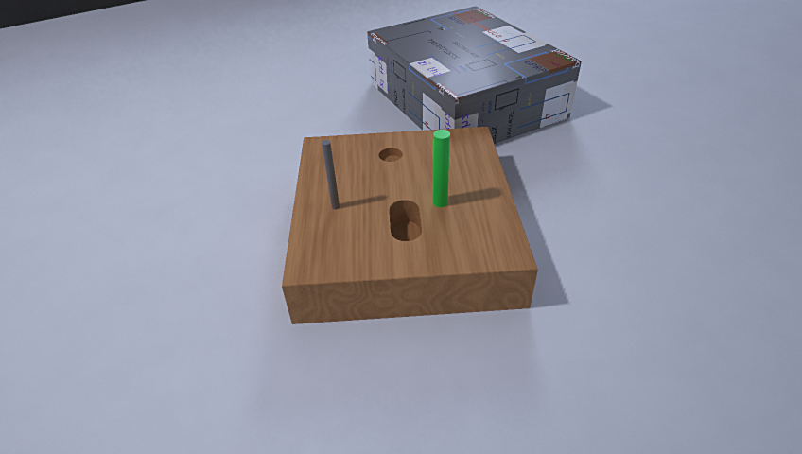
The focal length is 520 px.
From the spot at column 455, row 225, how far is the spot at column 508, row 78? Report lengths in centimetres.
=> 20.7
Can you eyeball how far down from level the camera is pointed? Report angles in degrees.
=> 42
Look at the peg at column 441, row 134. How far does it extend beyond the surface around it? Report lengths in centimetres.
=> 6.5
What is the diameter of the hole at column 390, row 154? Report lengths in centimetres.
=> 2.2
